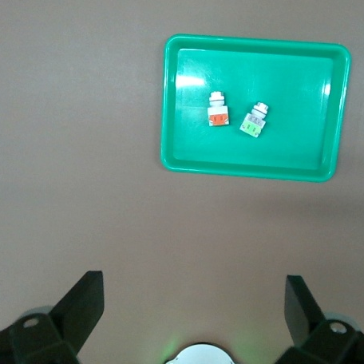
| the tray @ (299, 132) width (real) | 33.6cm |
